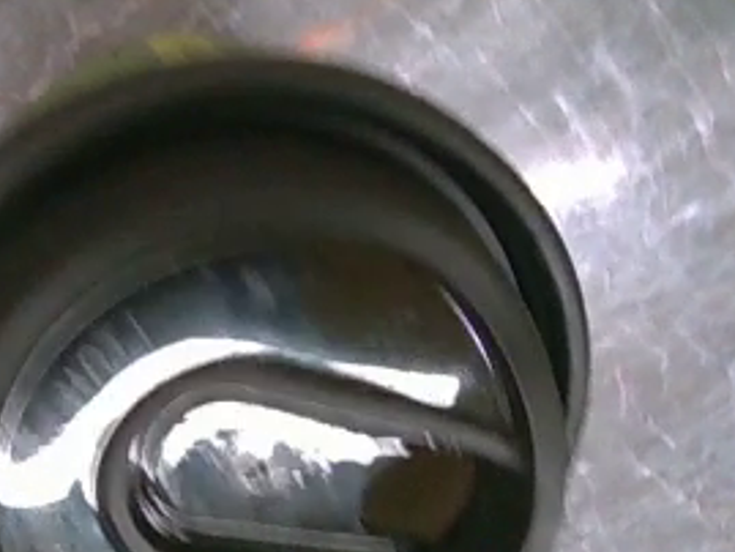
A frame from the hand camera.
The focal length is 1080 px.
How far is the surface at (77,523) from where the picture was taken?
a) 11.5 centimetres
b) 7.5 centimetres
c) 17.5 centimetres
a) 11.5 centimetres
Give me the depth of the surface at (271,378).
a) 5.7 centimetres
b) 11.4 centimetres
b) 11.4 centimetres
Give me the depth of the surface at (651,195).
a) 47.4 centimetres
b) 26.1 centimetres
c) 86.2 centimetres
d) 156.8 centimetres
b) 26.1 centimetres
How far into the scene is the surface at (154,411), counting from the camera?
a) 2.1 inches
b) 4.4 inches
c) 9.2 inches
b) 4.4 inches
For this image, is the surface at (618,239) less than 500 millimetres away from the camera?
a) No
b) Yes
b) Yes
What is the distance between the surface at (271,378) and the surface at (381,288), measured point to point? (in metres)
0.015 metres
